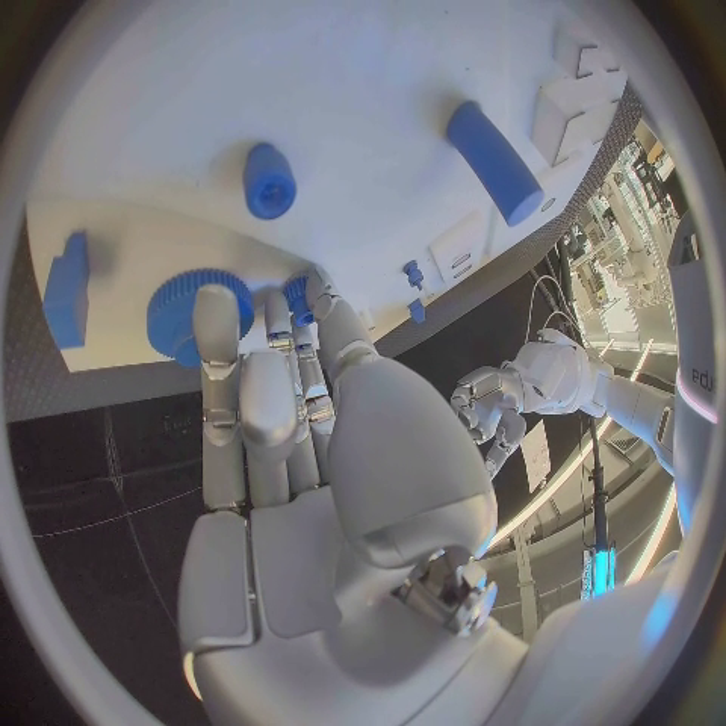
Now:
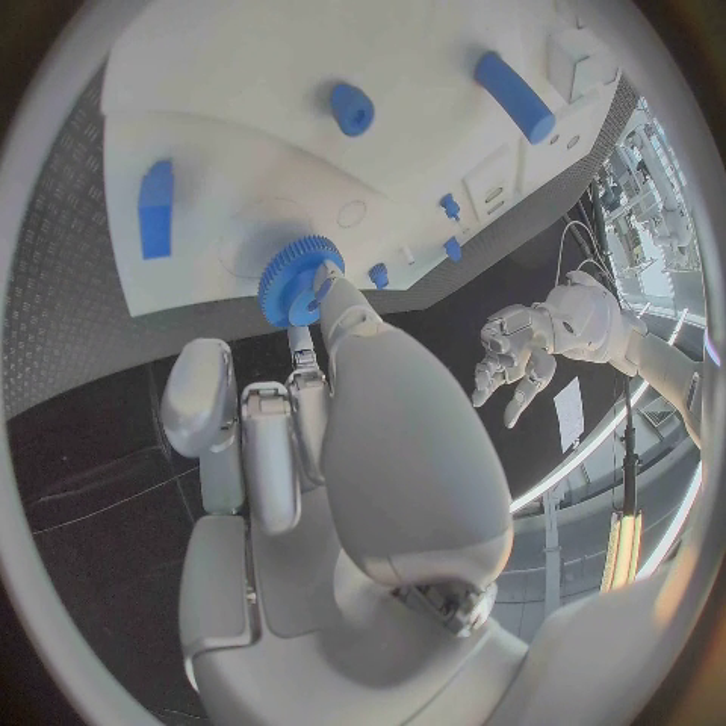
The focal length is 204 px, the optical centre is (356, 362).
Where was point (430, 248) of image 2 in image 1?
[392, 312]
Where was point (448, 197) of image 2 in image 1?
[412, 264]
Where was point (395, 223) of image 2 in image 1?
[350, 291]
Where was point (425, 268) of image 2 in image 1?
[386, 329]
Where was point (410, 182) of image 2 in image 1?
[366, 250]
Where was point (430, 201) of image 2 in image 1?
[391, 269]
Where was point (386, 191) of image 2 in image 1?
[336, 260]
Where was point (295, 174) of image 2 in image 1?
[220, 244]
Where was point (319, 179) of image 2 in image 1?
[251, 249]
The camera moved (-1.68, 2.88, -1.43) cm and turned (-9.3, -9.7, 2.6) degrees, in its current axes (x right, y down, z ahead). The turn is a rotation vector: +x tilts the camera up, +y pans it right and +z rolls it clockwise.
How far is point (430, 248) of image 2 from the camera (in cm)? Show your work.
Match in image 1: (392, 312)
Lens distortion: too large to triangulate
Estimated depth: about 26.0 cm
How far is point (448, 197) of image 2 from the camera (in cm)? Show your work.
Match in image 1: (412, 264)
Lens distortion: too large to triangulate
Estimated depth: about 15.9 cm
